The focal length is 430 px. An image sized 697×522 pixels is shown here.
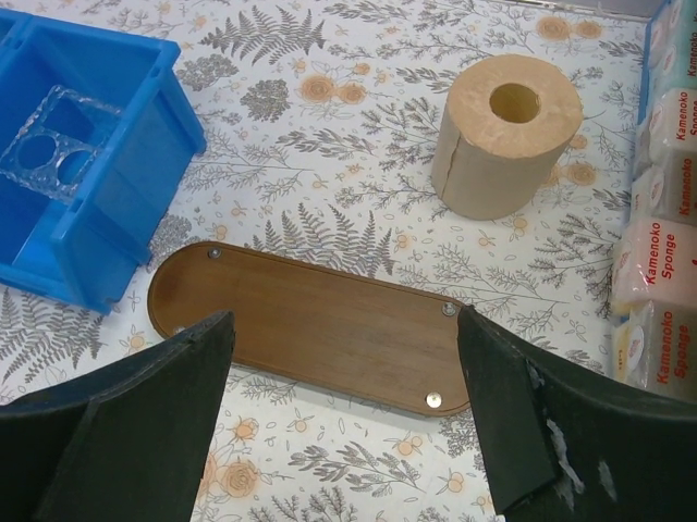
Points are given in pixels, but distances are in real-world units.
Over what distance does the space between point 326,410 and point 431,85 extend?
36.8 cm

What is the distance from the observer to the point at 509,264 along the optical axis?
0.404 meters

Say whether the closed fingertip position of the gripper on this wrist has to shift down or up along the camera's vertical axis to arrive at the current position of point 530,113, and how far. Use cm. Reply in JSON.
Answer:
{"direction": "up", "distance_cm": 14.4}

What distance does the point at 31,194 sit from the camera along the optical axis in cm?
42.9

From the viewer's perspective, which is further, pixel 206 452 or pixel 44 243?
pixel 44 243

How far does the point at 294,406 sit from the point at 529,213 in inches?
11.38

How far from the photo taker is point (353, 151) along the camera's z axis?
458 millimetres

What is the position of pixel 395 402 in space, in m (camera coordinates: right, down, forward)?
(0.038, 0.110, 0.342)

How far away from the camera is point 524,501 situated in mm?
94

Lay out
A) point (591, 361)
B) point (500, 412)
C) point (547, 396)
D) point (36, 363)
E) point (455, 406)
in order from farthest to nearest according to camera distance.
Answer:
point (36, 363), point (591, 361), point (455, 406), point (500, 412), point (547, 396)

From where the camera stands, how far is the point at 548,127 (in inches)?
12.97

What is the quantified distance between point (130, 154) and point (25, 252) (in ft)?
0.591

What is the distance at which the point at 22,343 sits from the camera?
402mm

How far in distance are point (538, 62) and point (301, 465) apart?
0.389 metres

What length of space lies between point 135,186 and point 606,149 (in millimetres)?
467

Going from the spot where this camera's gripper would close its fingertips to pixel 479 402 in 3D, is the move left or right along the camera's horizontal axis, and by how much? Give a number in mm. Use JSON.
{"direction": "right", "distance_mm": 40}

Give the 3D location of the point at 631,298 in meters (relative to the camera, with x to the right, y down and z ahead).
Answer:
(0.221, 0.026, 0.332)

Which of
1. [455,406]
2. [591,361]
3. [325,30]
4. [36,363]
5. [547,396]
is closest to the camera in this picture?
[547,396]

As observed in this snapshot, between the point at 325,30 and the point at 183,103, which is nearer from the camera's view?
the point at 183,103

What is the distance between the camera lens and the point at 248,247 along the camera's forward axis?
42.5cm

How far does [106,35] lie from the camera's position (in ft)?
1.260

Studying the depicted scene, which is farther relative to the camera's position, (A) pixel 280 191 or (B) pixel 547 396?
(A) pixel 280 191

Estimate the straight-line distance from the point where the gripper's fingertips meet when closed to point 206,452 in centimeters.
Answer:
5.9

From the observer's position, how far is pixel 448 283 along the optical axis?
0.401 m

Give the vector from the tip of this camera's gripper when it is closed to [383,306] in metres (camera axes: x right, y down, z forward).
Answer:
(0.031, 0.016, 0.219)

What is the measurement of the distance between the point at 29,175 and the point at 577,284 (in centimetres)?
50.2

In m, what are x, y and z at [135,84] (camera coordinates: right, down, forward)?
(-0.216, -0.184, 0.429)
